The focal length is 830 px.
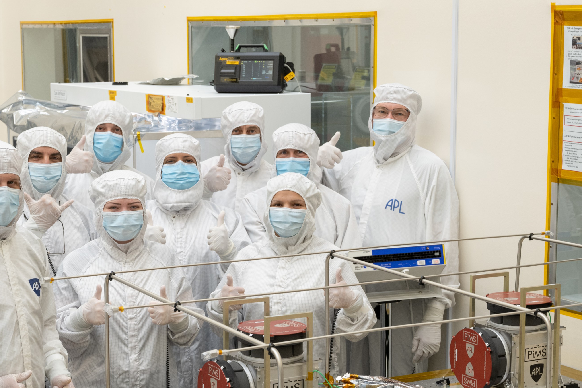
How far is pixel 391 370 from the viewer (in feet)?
10.7

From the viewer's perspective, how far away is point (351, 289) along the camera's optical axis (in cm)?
261

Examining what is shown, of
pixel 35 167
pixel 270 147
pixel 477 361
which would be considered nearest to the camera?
pixel 477 361

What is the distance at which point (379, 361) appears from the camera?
3250 mm

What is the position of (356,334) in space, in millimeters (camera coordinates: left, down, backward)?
(-197, 420, -2488)

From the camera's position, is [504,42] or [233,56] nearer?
[504,42]

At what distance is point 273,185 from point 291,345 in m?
0.73

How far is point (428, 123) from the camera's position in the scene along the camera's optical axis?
11.8 ft

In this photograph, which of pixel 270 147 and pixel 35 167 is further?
pixel 270 147

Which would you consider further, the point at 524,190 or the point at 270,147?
the point at 270,147

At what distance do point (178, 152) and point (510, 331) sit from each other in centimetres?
139

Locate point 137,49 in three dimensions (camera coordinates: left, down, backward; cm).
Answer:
(102, -97, -556)

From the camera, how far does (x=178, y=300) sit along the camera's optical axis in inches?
79.8

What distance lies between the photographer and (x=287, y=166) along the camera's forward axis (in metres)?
3.30

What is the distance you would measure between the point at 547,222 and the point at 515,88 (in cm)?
52

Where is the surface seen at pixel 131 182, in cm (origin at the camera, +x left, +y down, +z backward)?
(52, -4, -268)

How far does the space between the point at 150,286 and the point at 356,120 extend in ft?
5.60

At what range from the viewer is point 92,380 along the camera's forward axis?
2.65m

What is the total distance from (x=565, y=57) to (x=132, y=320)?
1.75m

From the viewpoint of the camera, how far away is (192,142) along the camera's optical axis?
3.16 m

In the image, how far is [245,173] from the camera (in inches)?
137

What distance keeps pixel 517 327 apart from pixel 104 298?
1.22 m

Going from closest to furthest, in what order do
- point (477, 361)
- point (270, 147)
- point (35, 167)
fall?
point (477, 361) < point (35, 167) < point (270, 147)
